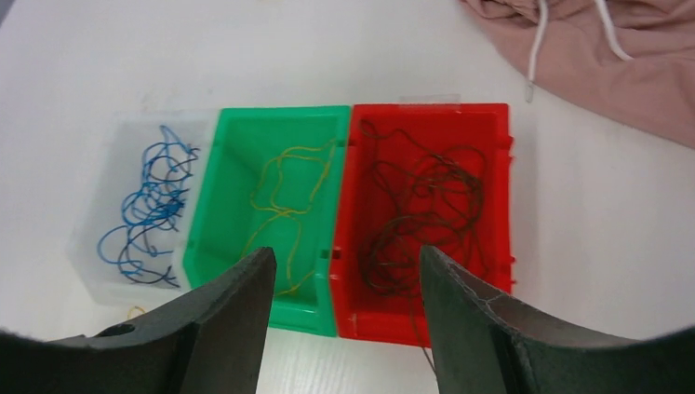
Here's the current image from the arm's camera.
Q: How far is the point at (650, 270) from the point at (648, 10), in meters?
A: 0.22 meters
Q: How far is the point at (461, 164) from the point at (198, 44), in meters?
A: 0.37 meters
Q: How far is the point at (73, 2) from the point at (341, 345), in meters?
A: 0.64 meters
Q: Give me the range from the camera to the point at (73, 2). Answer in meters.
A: 0.61 meters
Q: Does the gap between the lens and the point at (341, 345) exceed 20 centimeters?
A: yes
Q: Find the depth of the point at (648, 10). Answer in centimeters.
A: 35 centimeters
